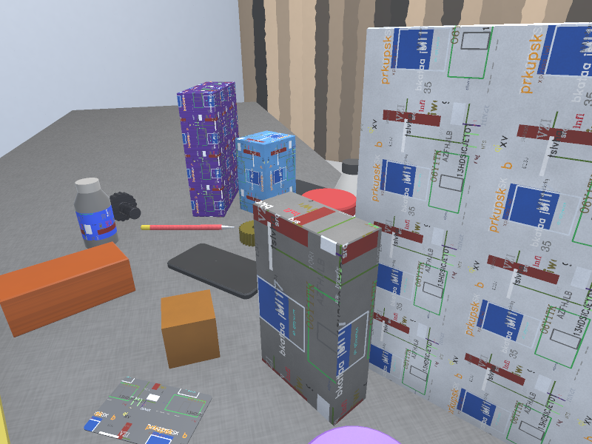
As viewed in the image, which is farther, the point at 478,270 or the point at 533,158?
the point at 478,270

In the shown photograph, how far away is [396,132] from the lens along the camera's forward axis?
0.263 metres

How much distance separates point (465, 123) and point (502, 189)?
45 mm

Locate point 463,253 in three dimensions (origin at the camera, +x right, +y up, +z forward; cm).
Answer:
(11.3, -2.1, 26.2)

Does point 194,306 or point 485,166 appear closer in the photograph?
point 485,166

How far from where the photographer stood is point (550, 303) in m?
0.238

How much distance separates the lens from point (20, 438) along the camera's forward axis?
0.299m

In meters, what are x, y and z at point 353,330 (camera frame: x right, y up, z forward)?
(0.041, -0.077, 0.278)

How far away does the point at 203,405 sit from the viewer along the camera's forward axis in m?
0.323

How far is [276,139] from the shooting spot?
2.077 ft

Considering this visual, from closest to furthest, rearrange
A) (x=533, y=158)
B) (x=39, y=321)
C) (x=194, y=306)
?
(x=533, y=158) < (x=194, y=306) < (x=39, y=321)

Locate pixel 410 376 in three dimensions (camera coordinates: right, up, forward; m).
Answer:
(0.096, -0.130, 0.329)

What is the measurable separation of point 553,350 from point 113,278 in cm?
42.3

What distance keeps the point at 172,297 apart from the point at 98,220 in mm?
244

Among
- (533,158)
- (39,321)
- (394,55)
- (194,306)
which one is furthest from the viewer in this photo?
(39,321)

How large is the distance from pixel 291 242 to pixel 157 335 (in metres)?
0.213

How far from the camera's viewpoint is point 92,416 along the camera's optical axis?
1.034 feet

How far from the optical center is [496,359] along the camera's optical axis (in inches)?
10.76

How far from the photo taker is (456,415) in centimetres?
31.2

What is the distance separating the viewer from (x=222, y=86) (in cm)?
65.0

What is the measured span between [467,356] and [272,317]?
0.153m

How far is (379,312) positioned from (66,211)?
0.610m

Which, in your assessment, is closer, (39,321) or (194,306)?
(194,306)
